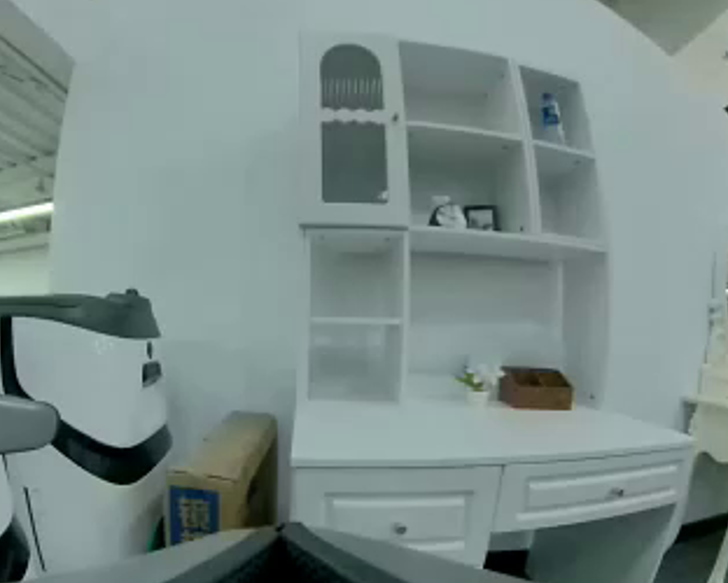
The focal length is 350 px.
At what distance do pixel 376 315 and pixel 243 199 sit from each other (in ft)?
2.132

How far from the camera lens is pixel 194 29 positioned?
52.35 inches

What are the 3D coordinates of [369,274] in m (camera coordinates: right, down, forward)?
(0.022, -0.062, 1.261)

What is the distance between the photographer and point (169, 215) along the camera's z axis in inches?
48.24

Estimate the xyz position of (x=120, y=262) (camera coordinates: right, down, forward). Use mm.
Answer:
(-940, -147, 1182)

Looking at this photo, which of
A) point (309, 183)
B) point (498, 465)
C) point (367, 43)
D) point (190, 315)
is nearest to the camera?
point (498, 465)

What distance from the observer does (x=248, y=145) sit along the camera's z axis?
1.288 metres

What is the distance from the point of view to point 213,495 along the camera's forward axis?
1.854 ft

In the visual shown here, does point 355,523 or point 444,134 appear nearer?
point 355,523

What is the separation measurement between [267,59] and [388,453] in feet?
5.000

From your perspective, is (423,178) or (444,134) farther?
(423,178)

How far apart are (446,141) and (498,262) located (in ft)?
1.555

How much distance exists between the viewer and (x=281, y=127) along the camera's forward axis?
130.7cm

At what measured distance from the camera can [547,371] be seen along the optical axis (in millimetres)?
1169

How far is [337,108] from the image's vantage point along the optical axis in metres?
0.988

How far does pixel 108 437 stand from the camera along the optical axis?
0.652 meters

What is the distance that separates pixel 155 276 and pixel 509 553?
1.804 meters

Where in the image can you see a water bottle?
[549, 113]
